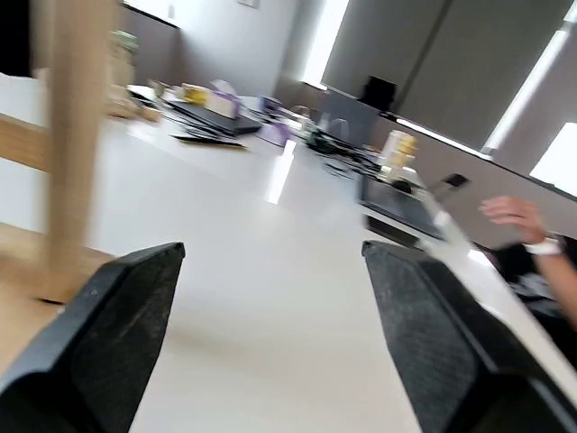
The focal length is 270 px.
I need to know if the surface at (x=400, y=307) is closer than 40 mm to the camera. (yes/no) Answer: no
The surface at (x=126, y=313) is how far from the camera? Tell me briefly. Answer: The distance between the lens and the surface at (x=126, y=313) is 65 mm.
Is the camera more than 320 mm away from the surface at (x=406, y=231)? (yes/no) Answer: yes
